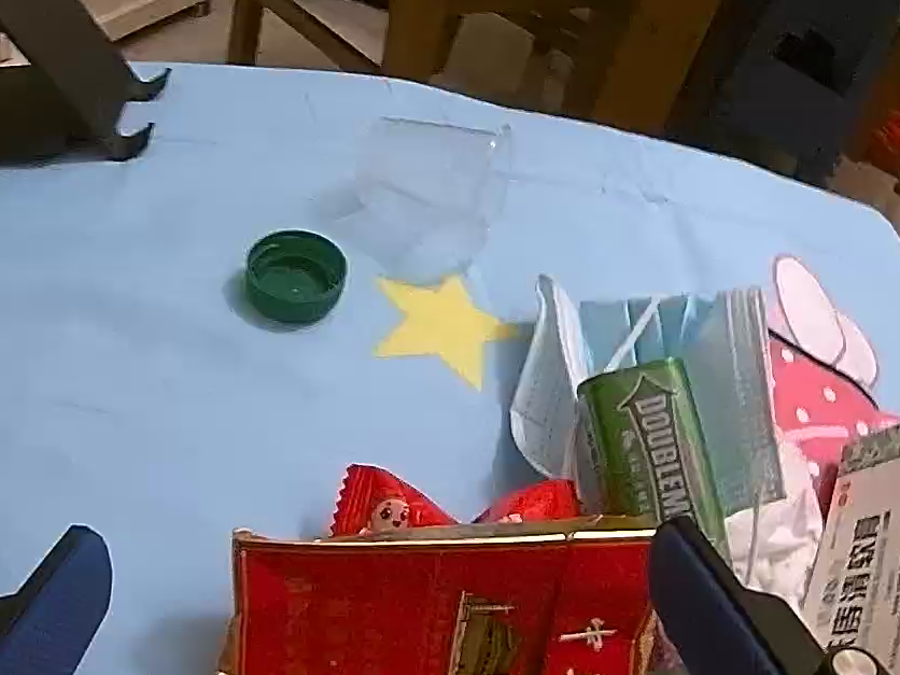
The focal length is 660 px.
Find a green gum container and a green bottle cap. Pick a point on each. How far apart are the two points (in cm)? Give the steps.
Green gum container: at (641, 441), depth ≈ 15.6 cm
Green bottle cap: at (298, 277), depth ≈ 21.5 cm
Gap in the image plane ≈ 10.3 cm
Depth gap = 21.5 - 15.6 = 5.9 cm
Straight-line distance = sqrt(gap in the image plane^2 + depth gap^2) = sqrt(10.3^2 + 5.9^2) = 11.9 cm
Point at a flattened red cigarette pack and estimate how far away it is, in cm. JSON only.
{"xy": [435, 670], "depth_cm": 12.7}
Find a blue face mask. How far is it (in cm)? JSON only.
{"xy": [681, 346], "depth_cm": 17.9}
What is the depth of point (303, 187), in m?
0.25
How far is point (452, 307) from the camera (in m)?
0.23
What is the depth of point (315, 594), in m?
0.12
